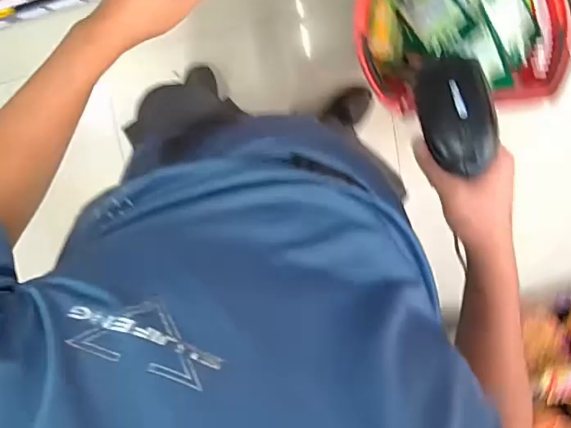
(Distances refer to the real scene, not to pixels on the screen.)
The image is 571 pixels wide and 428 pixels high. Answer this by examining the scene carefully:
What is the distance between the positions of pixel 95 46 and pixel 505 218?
14.93 inches

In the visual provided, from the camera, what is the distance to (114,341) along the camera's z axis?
8.32 inches

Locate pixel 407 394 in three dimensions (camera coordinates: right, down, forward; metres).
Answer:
(0.068, 0.101, 0.261)

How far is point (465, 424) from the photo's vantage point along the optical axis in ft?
0.860

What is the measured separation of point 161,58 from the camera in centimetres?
124.1

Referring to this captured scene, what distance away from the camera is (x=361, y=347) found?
27.8cm

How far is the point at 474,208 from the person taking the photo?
40.3cm

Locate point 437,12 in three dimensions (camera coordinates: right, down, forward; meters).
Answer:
(0.309, -0.384, 0.905)

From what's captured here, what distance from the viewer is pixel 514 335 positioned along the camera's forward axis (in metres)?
0.421

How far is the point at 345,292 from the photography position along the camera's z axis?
314mm

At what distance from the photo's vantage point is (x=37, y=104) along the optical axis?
0.366 meters

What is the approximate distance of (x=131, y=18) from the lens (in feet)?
1.274

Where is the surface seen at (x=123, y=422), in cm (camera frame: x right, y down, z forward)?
(-6.1, 8.6, 18.2)
